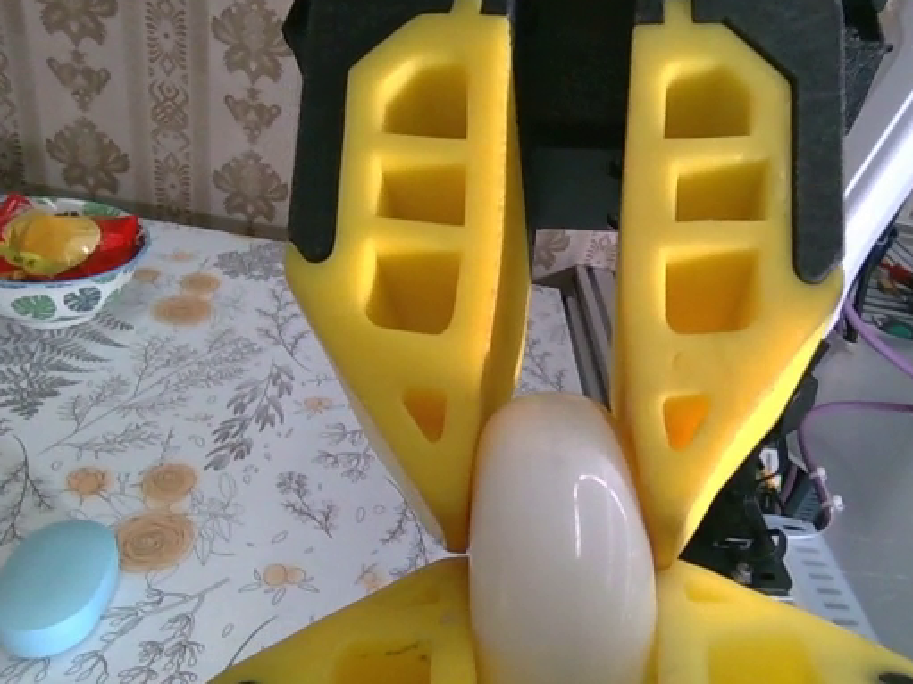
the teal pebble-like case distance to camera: 293 mm
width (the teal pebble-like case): 46 mm
